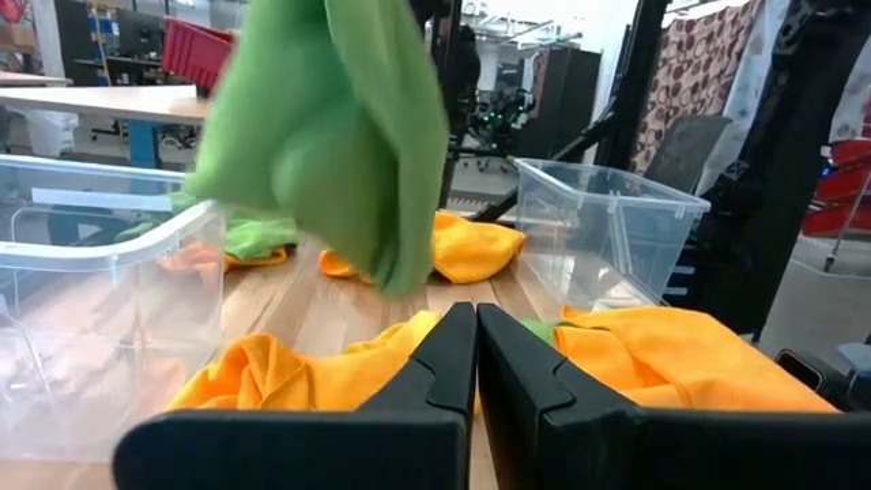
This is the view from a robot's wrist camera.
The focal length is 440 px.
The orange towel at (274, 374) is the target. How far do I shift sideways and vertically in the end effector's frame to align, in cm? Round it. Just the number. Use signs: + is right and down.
[-13, 13]

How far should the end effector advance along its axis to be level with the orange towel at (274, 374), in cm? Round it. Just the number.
16

